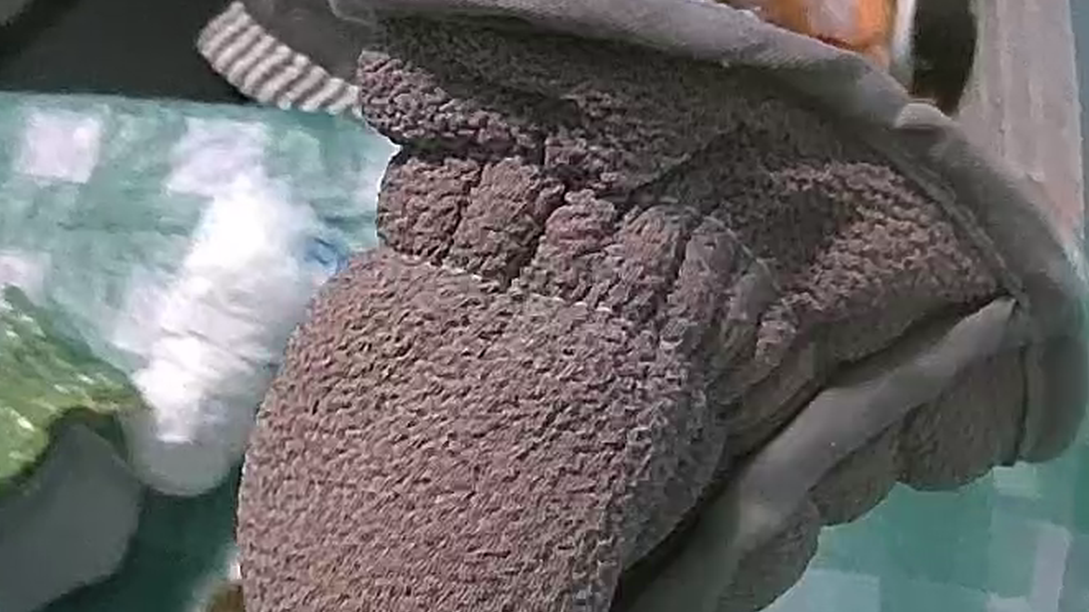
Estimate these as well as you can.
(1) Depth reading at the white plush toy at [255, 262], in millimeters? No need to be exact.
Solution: 276 mm
